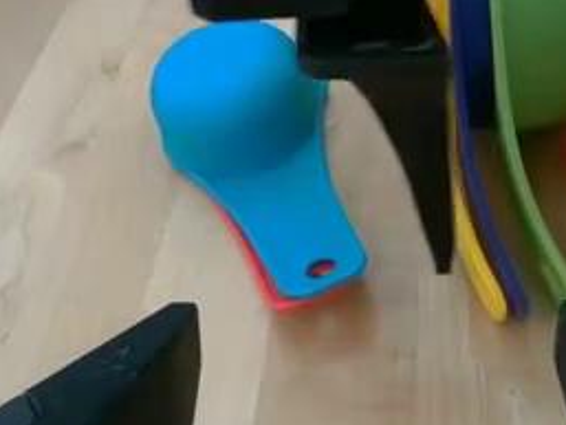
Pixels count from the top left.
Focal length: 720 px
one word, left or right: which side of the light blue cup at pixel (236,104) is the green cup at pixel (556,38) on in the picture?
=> right
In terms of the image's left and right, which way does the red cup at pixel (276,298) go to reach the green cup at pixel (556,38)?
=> right
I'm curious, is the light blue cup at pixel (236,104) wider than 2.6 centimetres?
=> yes
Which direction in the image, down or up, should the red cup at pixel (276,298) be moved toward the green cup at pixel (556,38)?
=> up
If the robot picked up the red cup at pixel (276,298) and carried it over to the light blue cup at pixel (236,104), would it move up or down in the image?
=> up
